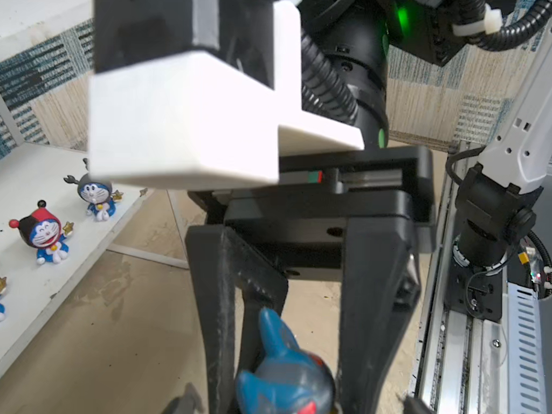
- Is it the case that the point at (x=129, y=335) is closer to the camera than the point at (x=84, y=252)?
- No.
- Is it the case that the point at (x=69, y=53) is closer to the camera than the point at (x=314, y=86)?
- No.
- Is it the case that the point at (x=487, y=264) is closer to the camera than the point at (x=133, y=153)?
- No.
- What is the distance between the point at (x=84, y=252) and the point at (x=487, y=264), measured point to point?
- Straight line: 48.8 centimetres.
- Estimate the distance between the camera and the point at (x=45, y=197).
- Maybe 40.1 centimetres.
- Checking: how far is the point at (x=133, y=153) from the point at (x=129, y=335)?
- About 45.5 centimetres.
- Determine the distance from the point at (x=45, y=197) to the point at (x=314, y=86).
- Just about 38.3 centimetres.
